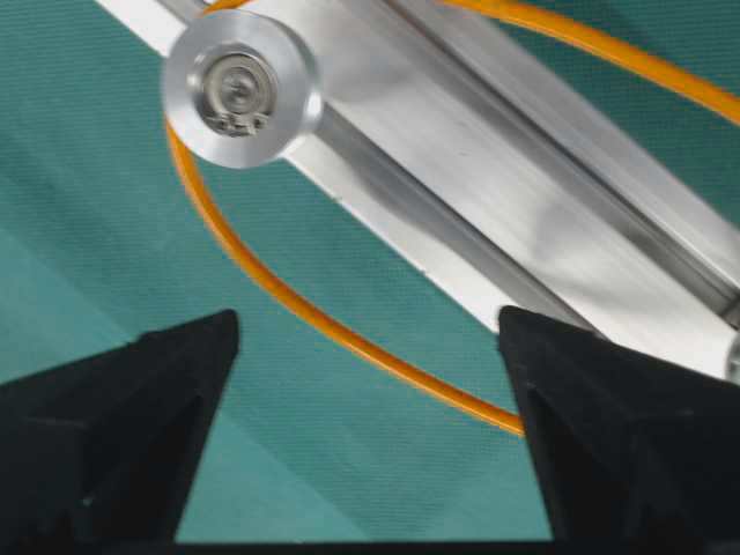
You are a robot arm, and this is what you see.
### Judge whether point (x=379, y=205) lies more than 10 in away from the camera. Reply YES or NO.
NO

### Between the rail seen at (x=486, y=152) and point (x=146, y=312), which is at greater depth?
The more distant is point (x=146, y=312).

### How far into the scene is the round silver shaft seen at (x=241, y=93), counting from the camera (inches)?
Looks like 6.3 in.

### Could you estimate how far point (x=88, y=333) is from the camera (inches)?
Looks like 10.2 in.

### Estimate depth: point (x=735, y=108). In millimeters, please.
It's roughly 140 mm from the lens.

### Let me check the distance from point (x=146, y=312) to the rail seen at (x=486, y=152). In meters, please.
0.129 m

